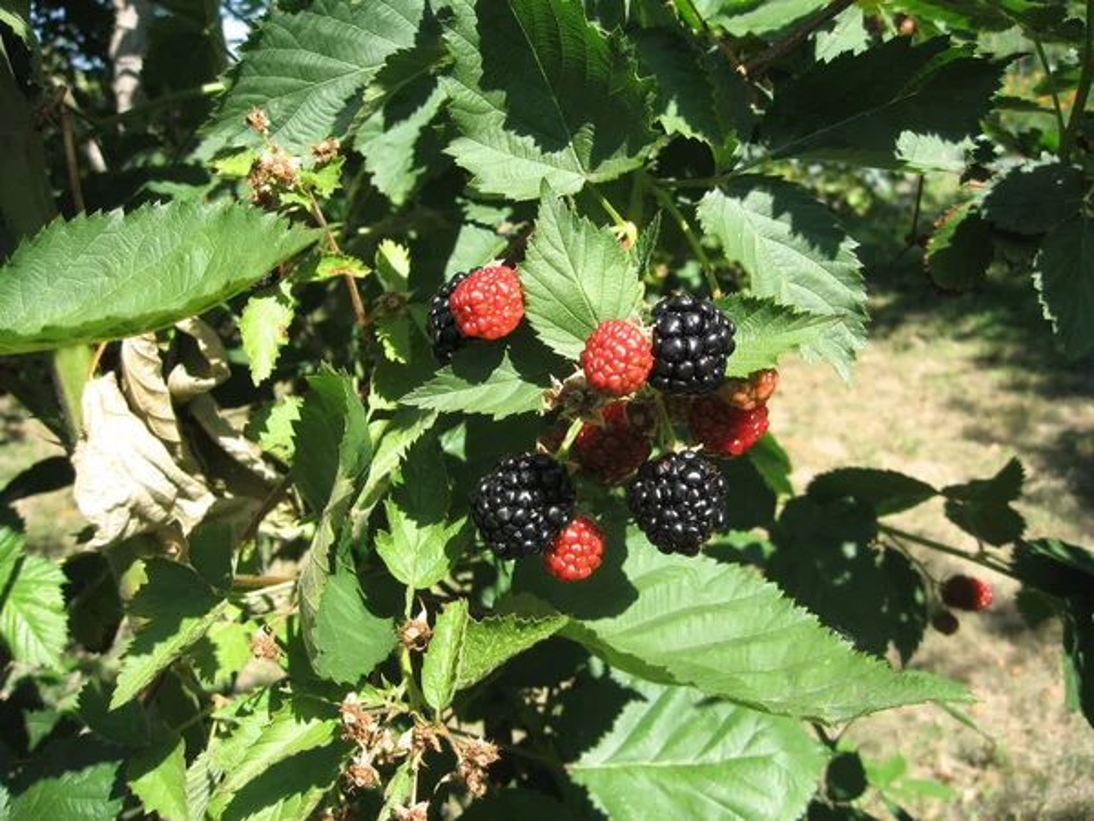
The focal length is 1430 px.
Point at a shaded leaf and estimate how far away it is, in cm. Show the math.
Pixel: (794, 258)
Endpoints: (730, 183), (865, 342)
Span in the image = sqrt((865 - 730)**2 + (342 - 183)**2) = 209 px
Real span ~ 4.6 cm
Distance from the camera = focal length * real span / span in the image = 1430 * 4.6 / 209 = 31.5 cm
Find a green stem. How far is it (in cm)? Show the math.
Pixel: (945, 550)
Endpoints: (877, 526), (1012, 573)
Span in the image = sqrt((1012 - 877)**2 + (573 - 526)**2) = 143 px
Real span ~ 4.5 cm
Distance from the camera = focal length * real span / span in the image = 1430 * 4.5 / 143 = 45.0 cm
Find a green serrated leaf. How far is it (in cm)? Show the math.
Pixel: (726, 637)
Endpoints: (518, 571), (967, 699)
Span in the image = sqrt((967 - 518)**2 + (699 - 571)**2) = 467 px
Real span ~ 10.5 cm
Distance from the camera = focal length * real span / span in the image = 1430 * 10.5 / 467 = 32.2 cm
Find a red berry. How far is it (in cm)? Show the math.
Pixel: (611, 446)
Endpoints: (586, 471), (631, 424)
Span in the image = sqrt((631 - 586)**2 + (471 - 424)**2) = 65 px
Real span ~ 1.3 cm
Distance from the camera = focal length * real span / span in the image = 1430 * 1.3 / 65 = 28.6 cm
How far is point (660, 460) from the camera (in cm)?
29.0
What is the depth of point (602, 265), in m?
0.28
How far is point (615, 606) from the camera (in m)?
0.33
